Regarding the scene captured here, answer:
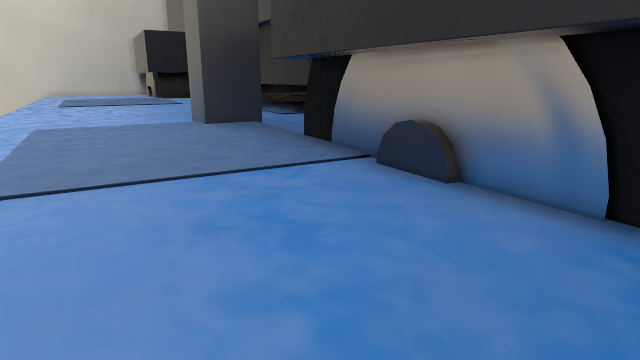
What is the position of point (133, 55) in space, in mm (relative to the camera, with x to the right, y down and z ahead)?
(-1364, -910, 2897)

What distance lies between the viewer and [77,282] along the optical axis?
24.3 cm

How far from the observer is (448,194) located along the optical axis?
0.428 metres

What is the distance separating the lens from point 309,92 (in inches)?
31.47

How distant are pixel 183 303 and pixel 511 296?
186mm

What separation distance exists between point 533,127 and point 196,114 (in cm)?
92.8

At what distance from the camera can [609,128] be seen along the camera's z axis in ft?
1.123

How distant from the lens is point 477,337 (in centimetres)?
19.2

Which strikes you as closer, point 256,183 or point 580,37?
point 580,37

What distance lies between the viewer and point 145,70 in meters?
2.488

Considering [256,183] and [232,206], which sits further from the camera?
[256,183]

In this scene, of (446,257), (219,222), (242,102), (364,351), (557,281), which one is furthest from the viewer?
(242,102)

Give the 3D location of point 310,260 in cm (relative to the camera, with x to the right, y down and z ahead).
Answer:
(-0.7, 5.5, 27.3)

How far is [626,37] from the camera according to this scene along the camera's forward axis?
1.062ft

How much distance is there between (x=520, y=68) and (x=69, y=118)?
4.260ft

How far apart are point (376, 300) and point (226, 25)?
0.958 m

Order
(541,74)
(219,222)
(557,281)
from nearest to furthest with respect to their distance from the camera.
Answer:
1. (557,281)
2. (219,222)
3. (541,74)

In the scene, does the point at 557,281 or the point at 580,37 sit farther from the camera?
the point at 580,37

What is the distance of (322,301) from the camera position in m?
0.222

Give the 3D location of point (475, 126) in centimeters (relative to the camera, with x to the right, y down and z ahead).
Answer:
(17.7, -6.1, 45.0)

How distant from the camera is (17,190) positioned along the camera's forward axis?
0.424 meters

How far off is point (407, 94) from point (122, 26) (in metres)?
2.916

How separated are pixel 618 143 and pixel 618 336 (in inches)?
8.32
